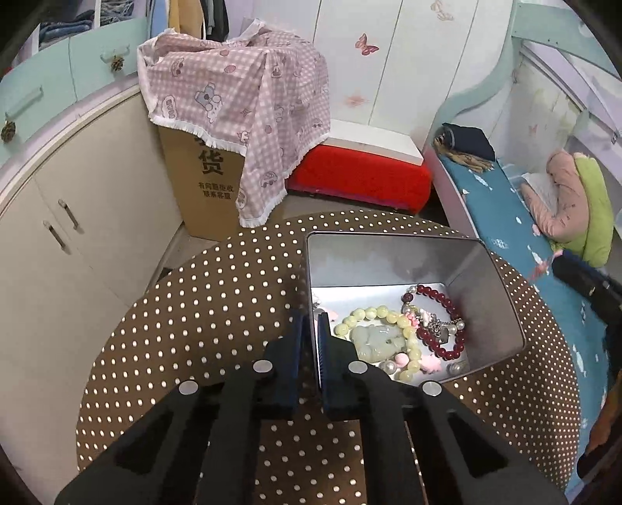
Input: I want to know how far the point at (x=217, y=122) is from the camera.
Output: 56.1 cm
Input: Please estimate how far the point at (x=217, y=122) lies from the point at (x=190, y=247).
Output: 68.1 cm
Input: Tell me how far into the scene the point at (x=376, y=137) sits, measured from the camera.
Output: 114.3 cm
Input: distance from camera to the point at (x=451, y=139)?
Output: 98.5 cm
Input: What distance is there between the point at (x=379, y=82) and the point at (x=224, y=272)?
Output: 137.6 cm
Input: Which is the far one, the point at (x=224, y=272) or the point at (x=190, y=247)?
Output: the point at (x=190, y=247)
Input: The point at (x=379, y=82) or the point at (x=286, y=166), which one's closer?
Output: the point at (x=286, y=166)
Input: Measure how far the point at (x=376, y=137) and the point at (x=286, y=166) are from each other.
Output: 63.0 cm
